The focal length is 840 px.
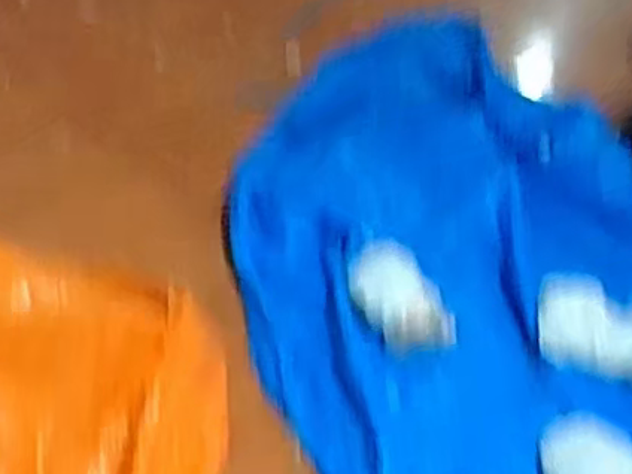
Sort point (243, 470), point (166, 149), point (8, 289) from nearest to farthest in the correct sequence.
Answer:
point (8, 289)
point (243, 470)
point (166, 149)

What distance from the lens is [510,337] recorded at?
1.25 metres

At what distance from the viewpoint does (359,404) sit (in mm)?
1125

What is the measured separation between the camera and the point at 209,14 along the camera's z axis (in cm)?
188.7

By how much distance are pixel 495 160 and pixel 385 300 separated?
433 mm

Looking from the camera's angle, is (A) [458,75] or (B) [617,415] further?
(A) [458,75]

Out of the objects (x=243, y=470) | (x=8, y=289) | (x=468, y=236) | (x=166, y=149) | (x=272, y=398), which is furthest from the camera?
(x=166, y=149)

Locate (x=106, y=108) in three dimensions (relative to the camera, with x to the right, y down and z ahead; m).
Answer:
(-0.401, -0.247, 1.590)

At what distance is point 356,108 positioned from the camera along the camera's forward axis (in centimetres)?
163.6

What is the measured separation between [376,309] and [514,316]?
0.22m

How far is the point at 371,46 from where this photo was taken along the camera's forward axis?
1.72m

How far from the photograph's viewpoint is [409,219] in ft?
4.63

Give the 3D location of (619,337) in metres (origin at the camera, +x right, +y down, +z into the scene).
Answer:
(0.441, 0.146, 1.235)

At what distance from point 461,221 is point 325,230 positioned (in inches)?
9.11

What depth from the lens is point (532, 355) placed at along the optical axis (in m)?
1.24

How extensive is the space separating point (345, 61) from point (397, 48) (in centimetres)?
10.9

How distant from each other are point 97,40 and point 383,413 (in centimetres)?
110.1

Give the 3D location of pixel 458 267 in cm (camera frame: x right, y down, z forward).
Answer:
(22.4, 4.8, 133.0)

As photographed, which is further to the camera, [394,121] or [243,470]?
[394,121]

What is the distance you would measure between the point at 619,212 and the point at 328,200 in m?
0.48

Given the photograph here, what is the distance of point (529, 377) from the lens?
121.0 centimetres

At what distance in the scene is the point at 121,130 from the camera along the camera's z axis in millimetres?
1563

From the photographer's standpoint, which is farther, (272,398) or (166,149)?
(166,149)
